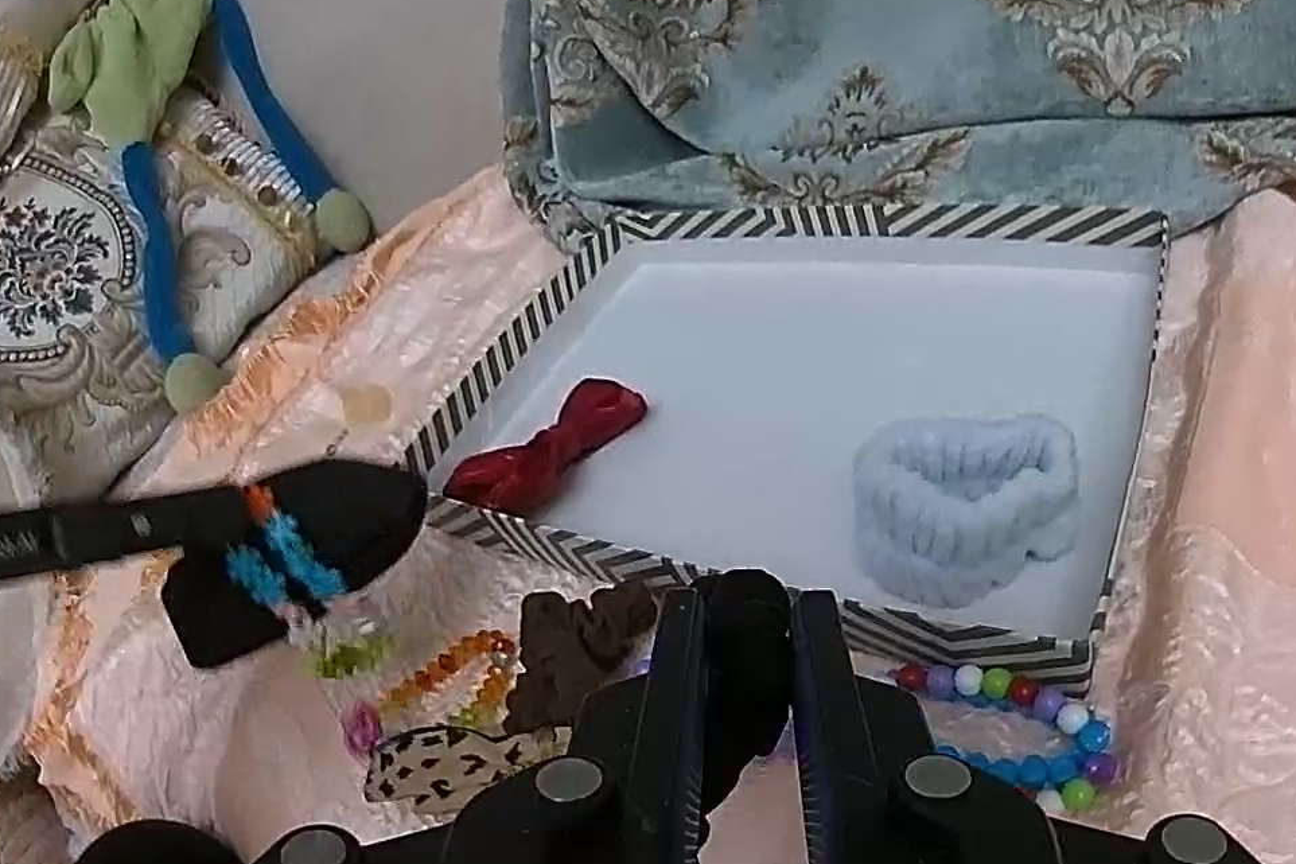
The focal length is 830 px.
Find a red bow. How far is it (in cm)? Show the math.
Location: (561, 455)
Edges: (470, 505), (639, 393)
Size in pixels = √((639 − 470)² + (505 − 393)²) = 203 px
Real size ≈ 9.8 cm
Depth = focal length × real size / size in pixels = 830 × 9.8 / 203 = 40.1 cm
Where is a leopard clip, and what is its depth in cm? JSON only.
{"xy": [440, 758], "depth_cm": 26.8}
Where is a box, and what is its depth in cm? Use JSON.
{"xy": [903, 350], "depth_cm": 38.0}
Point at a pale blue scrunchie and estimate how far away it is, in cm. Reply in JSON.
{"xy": [958, 516], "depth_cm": 24.6}
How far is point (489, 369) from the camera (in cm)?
44.0
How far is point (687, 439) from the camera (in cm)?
38.7
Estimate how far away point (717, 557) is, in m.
0.329
